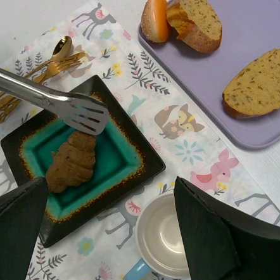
With respect to the fingers, the cup at <165, 237> is located on the right.
Counting only the direction the gripper points, the cup at <165, 237> is ahead of the jaw tips by 21 mm.
The Euclidean distance from the gripper fingertips to the bread at <72, 161> is 207 mm.
Moving straight along its axis, the tool tip reaches the level of the teal plate at <121, 149> after 166 mm.
Seen from the wrist camera, the teal plate at <121, 149> is offset from the fingertips by 5 mm right.
